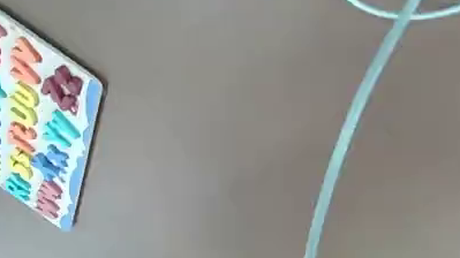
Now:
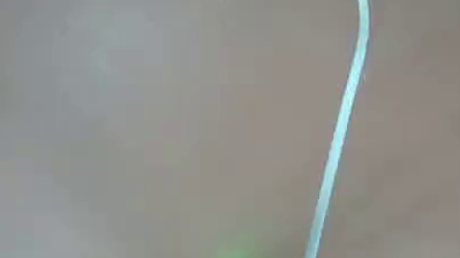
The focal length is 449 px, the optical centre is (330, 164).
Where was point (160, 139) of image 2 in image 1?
[331, 212]
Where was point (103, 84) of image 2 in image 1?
[272, 143]
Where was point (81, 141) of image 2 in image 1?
[233, 192]
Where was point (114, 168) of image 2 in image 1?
[267, 225]
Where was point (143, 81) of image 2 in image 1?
[326, 150]
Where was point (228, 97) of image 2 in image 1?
[437, 189]
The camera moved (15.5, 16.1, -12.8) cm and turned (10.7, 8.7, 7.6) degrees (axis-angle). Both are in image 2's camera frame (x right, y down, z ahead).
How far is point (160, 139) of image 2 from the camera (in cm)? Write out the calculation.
In image 1: (331, 212)
Lens distortion: small
Without the rotation = (331, 212) rotated by (-10.7, -8.7, -7.6) degrees = (273, 305)
Shift in y = 305 − 139 = 166 px
Pixels from centre = 305 − 164 = 141 px
Depth = (focal length × move down − pixels from centre × move ahead) ÷ shift = (449 × 16.1 − 141 × (-12.8)) ÷ 166 = (7228.9 − (-1804.8)) ÷ 166 = 9033.7 ÷ 166 = 54.4 cm
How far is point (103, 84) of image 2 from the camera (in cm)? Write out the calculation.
In image 1: (272, 143)
Lens distortion: small
Without the rotation = (272, 143) rotated by (-10.7, -8.7, -7.6) degrees = (203, 241)
Shift in y = 241 − 84 = 157 px
Pixels from centre = 241 − 164 = 77 px
Depth = (focal length × move down − pixels from centre × move ahead) ÷ shift = (449 × 16.1 − 77 × (-12.8)) ÷ 157 = (7228.9 − (-985.6)) ÷ 157 = 8214.5 ÷ 157 = 52.3 cm
